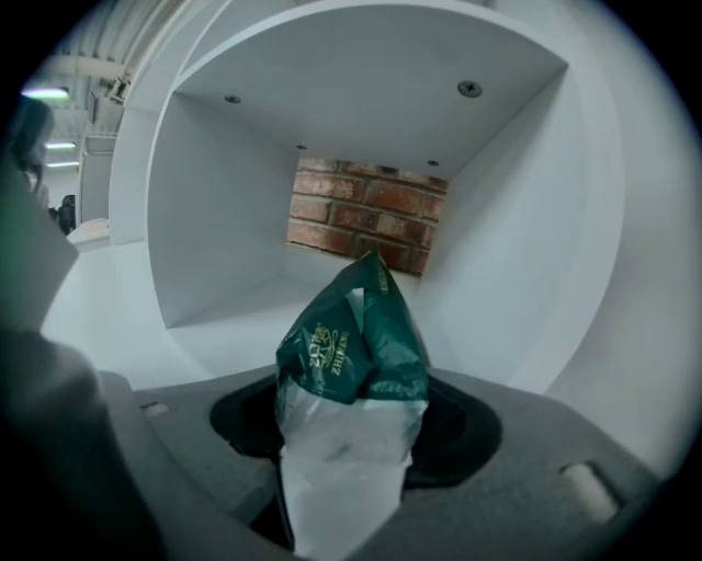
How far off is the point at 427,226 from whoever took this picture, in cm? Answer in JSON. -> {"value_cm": 33.0}
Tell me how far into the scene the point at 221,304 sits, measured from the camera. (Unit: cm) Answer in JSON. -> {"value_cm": 19.1}
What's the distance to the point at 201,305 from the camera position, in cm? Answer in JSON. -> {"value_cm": 16.2}
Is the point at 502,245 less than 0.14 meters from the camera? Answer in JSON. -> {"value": true}
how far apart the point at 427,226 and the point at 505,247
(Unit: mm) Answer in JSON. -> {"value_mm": 279}
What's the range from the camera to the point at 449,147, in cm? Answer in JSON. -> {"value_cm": 12.8}
